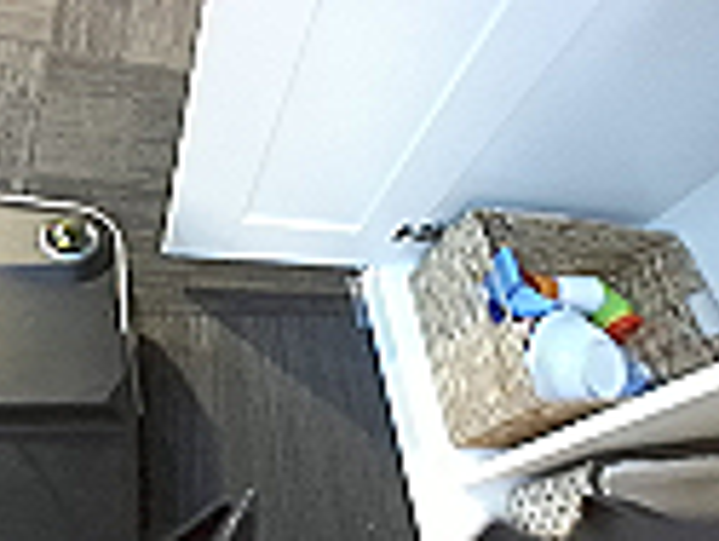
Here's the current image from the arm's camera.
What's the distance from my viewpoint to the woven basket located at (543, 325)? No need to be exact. The camera is 84 cm from the woven basket located at (543, 325).
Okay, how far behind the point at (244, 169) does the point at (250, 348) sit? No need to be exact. Close to 16 cm.
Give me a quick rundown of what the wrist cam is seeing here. The camera looks down at a white cabinet with a woven basket inside, holding a few bottles and other colourful items. A dark object with a pale rim sits on the left, over a grey-brown floor. Sunlight casts strong shadows across the floor.
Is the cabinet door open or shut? Open
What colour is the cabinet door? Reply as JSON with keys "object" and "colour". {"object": "cabinet door", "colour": "white"}
